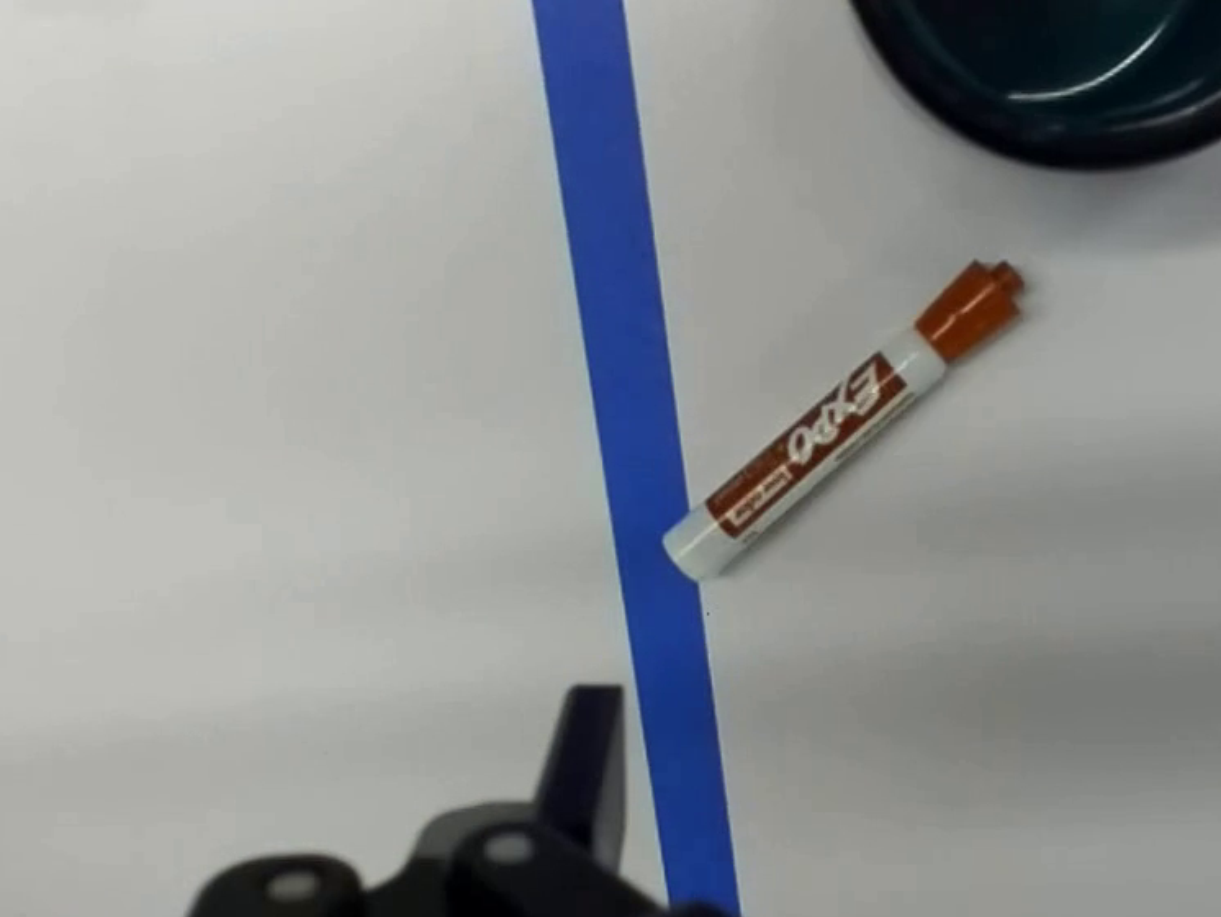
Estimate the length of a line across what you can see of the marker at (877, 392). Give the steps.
True size ≈ 12.4 cm
Edges: (680, 567), (1015, 271)
Apparent size = √((1015 - 680)² + (567 - 271)²) = 447 px
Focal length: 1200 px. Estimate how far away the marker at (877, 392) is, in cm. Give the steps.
Depth = focal length × true size / apparent size = 1200 × 12.4 / 447 = 33.3 cm
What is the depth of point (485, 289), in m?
0.34
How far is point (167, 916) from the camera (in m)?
0.42
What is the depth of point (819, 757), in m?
0.38
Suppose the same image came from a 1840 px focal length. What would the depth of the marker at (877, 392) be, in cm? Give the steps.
Depth = focal length × true size / apparent size = 1840 × 12.4 / 447 = 51.0 cm
